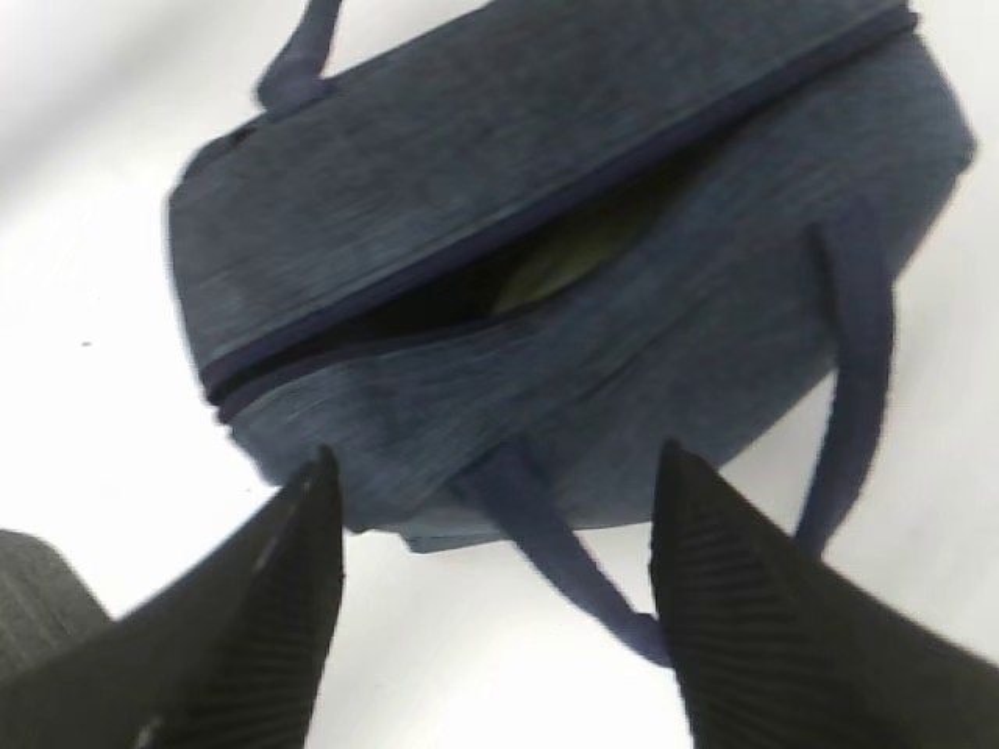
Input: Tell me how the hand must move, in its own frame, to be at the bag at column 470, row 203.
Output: left by 0.4 centimeters, up by 2.6 centimeters, forward by 9.3 centimeters
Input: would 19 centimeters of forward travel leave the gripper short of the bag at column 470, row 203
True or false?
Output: false
